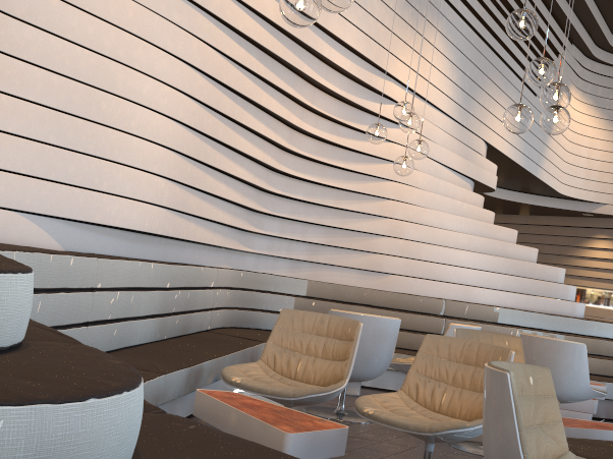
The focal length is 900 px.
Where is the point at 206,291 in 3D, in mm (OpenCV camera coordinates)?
(-802, 497, 7133)

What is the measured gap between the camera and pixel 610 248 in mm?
16536

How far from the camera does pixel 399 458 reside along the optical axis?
5.16 meters

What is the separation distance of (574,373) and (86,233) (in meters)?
3.86

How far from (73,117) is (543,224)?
14227 mm

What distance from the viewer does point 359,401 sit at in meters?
4.45

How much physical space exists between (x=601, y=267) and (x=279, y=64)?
1148 centimetres

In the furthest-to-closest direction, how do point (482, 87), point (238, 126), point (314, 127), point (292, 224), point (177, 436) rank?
point (482, 87), point (292, 224), point (314, 127), point (238, 126), point (177, 436)

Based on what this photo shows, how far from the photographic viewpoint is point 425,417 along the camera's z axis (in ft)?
14.7

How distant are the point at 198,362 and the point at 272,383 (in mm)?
564

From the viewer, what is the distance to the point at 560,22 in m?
13.8

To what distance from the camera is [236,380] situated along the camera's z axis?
4.70 meters

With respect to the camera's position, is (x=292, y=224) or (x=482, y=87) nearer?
(x=292, y=224)

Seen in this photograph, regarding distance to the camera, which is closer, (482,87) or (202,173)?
(202,173)

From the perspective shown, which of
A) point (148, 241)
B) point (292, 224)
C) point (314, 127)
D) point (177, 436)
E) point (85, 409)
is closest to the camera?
point (85, 409)

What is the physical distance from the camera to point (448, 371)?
15.4 ft

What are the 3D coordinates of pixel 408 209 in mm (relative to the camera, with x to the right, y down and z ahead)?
(1015, -198, 8996)

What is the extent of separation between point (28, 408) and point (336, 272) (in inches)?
290

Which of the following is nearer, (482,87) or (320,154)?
(320,154)

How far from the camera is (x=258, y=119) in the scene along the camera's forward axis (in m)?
6.85

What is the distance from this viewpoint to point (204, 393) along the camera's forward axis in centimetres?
409

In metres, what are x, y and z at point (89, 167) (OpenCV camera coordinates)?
(-1.17, -0.33, 4.83)

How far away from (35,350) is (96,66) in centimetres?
309
